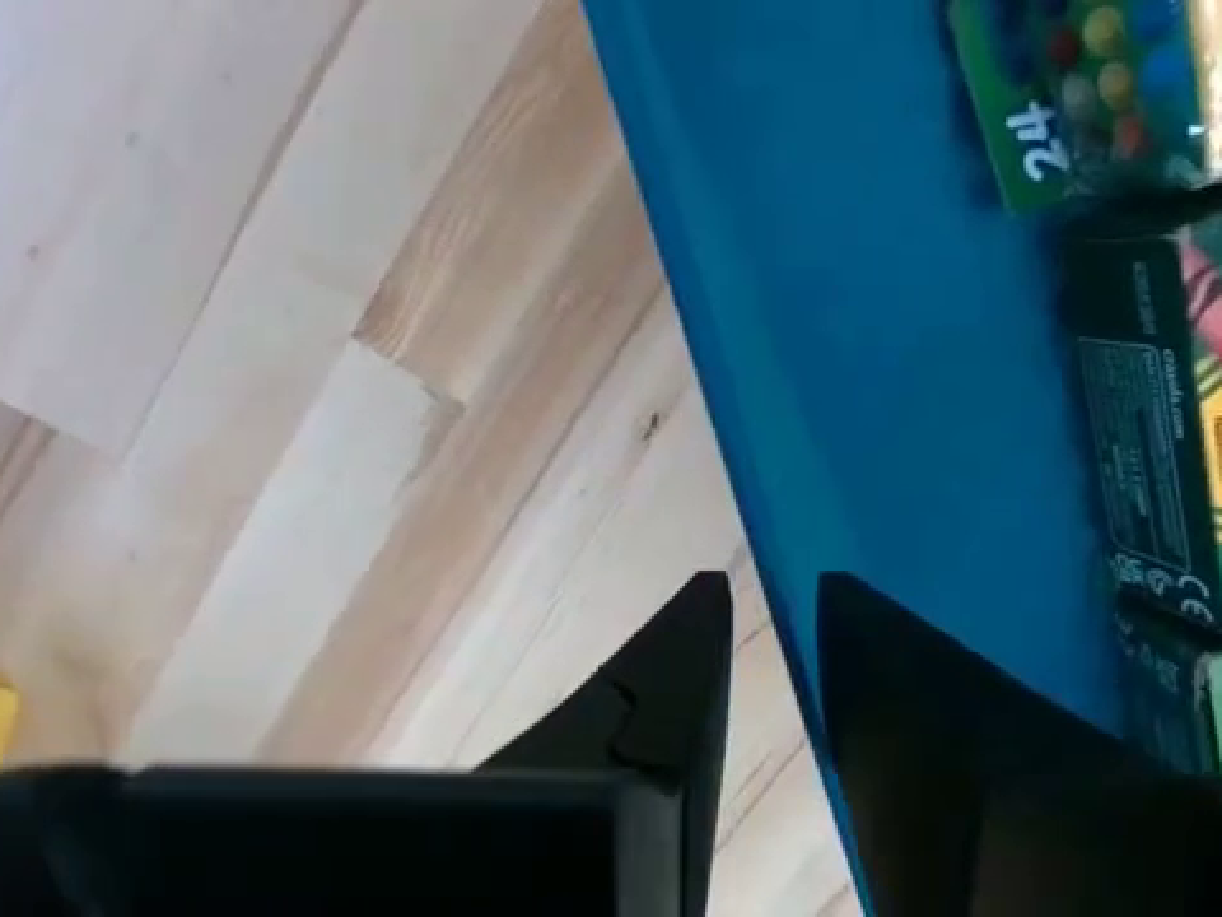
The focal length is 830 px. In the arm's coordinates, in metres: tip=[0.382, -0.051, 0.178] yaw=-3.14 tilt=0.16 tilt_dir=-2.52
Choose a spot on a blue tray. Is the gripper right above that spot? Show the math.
Blue tray: at (856, 271)
Where the gripper would land: (655, 372)
Offset right in the image ≈ 0.025 m
Offset up in the image ≈ 0.040 m
Image right, in the arm's axes = (cos(yaw), sin(yaw)) = (cos(-3.14), sin(-3.14)) = (-1.000, -0.002)
Image up, in the arm's axes = (-sin(yaw), cos(yaw)) = (0.002, -1.000)
Move = offset right * image right + offset up * image up = 0.025 * (-1.000, -0.002) + 0.040 * (0.002, -1.000) = (-0.025, -0.040) m
Goal = tip + move = (0.382, -0.051) + (-0.025, -0.040) = (0.357, -0.091) m
Distance to move = sqrt((-0.025)^2 + (-0.040)^2) = 0.047 m
Lined up (within 0.02 m)? 0.047 >= 0.02, so no
